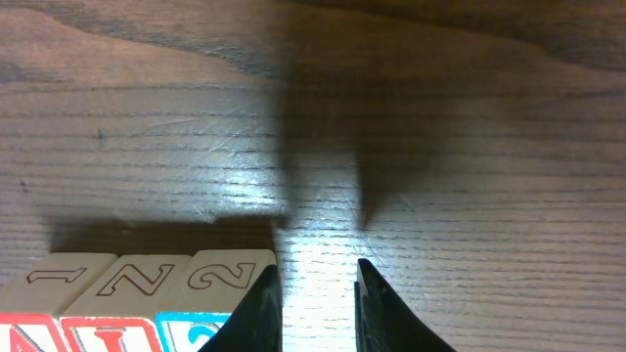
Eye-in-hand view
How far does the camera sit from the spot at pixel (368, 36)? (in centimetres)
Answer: 8.5 centimetres
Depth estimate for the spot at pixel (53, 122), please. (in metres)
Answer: 0.101 metres
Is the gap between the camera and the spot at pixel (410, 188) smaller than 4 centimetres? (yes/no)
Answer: no
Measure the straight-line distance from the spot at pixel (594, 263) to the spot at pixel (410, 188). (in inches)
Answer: 2.7 inches
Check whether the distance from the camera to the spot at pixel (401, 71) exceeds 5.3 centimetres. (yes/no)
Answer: yes
